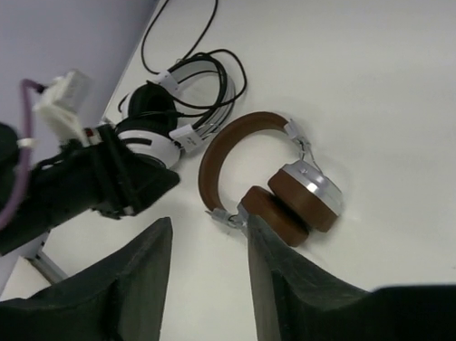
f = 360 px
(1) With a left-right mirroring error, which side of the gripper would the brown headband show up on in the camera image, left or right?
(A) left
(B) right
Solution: A
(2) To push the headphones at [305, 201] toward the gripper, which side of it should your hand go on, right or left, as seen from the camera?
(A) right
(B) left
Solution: A
